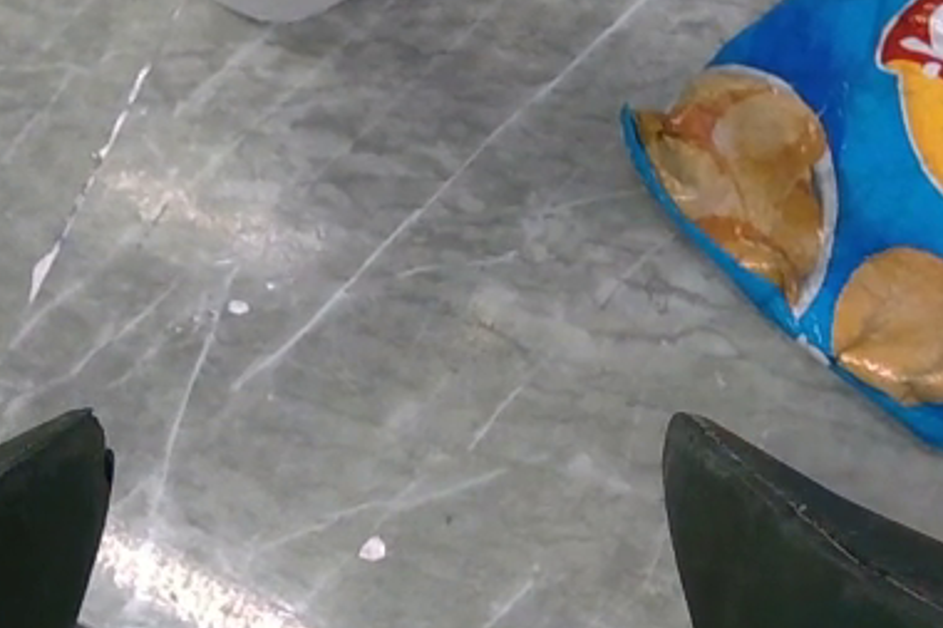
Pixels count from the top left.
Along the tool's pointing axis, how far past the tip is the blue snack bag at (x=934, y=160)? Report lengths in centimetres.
Roughly 16.7 cm.
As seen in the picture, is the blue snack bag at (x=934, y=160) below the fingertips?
No.
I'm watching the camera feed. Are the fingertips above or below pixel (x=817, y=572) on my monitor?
Above.
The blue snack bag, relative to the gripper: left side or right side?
Right.
